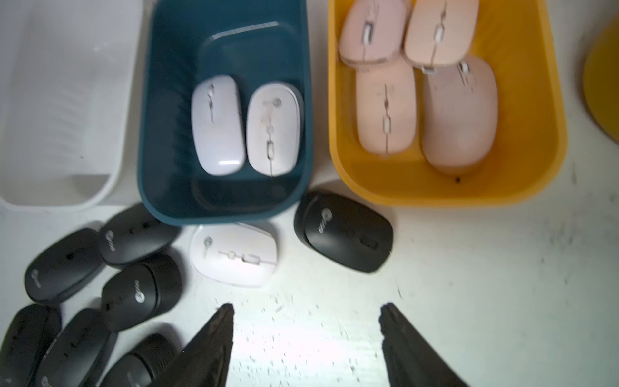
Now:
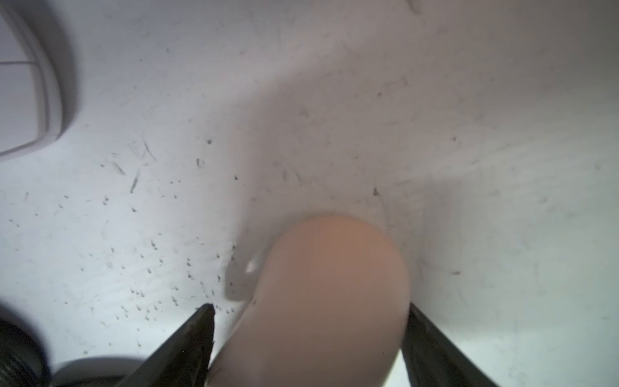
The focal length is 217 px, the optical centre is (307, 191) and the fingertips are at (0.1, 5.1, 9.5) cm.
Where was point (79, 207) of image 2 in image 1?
[258, 309]
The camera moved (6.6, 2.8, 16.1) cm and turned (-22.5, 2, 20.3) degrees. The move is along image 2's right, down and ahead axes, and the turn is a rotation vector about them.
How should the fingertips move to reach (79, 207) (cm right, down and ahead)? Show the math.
In image 1: (258, 309)
Lens distortion: small
With the camera's turn undone = (258, 309) rotated by (22.5, -2, -20.3) degrees = (282, 225)
Disparity in x = 282 - 79 = 203 px
Pixels from centre = 282 - 307 = -25 px
Depth = (focal length * move right - pixels from centre * move ahead) / disparity = (217 * 6.6 - (-25) * 16.1) / 203 = (1432.2 - (-402.5)) / 203 = 1834.7 / 203 = 9.0 cm
Right of the camera = (x - centre x) * depth / focal length = (79 - 307) * 9.0 / 217 = -9.5 cm
Down from the camera = (y - centre y) * depth / focal length = (207 - 191) * 9.0 / 217 = 0.7 cm
Offset = (right, down, depth) - fingertips = (-9.5, 0.7, 9.0) - (0.1, 5.1, 9.5) = (-9.6, -4.4, -0.5) cm
Would the fingertips close on that exact spot? no
